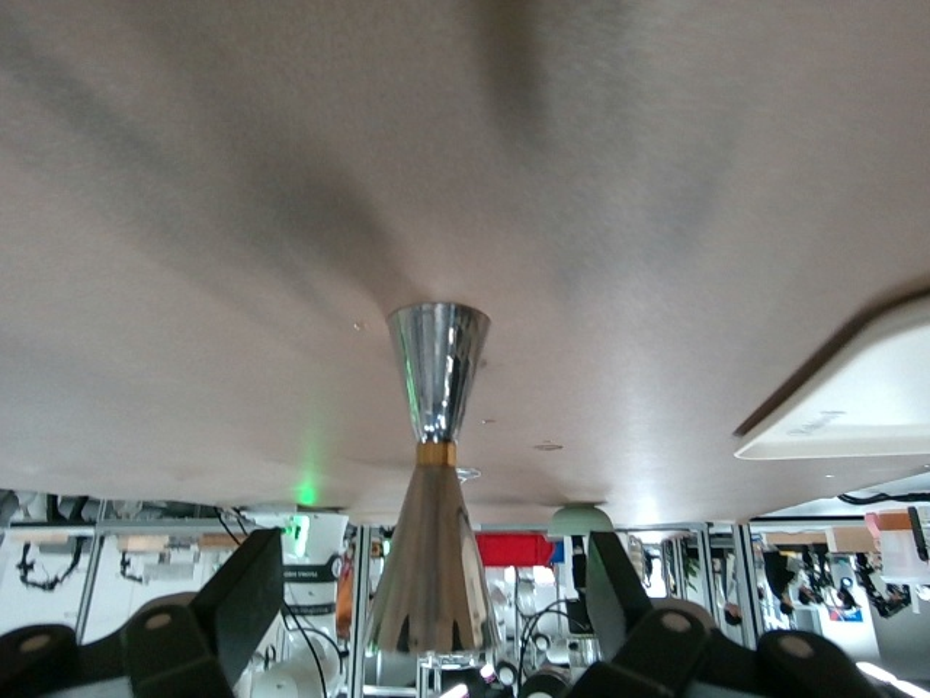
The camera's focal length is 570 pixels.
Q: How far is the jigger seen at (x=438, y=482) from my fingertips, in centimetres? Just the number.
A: 3.6
